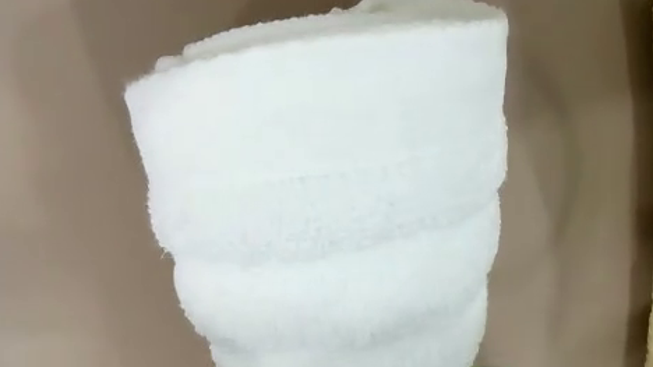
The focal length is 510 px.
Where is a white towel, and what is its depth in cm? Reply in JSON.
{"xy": [325, 250], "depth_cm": 8.1}
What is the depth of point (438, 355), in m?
0.094
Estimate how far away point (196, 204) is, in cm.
8.1
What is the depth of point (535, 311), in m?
0.191
